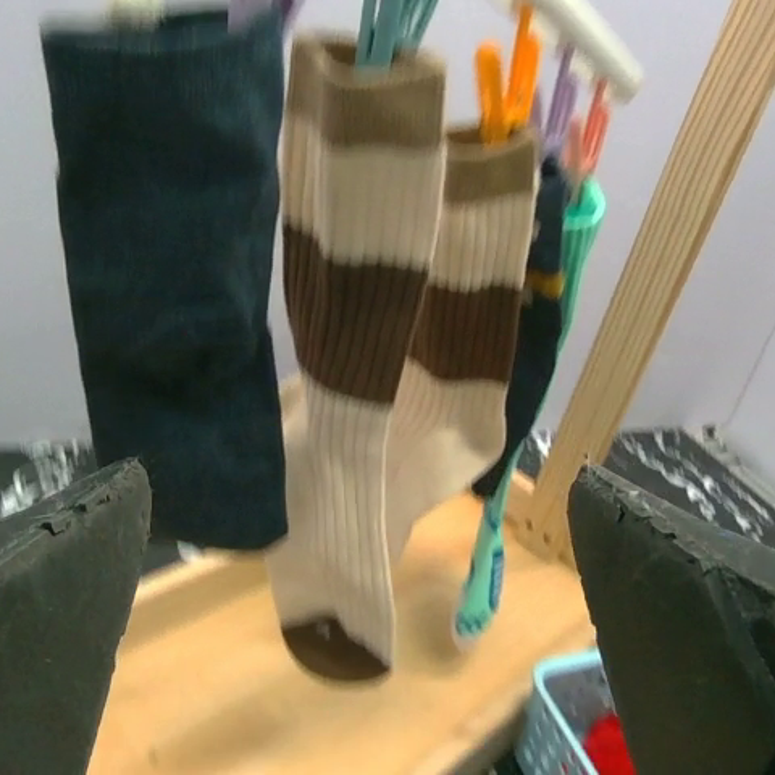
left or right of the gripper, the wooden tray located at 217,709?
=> left
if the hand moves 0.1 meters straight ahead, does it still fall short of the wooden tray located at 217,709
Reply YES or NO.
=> NO
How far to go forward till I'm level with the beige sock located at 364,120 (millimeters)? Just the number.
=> 136
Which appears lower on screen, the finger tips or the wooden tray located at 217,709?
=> the wooden tray located at 217,709
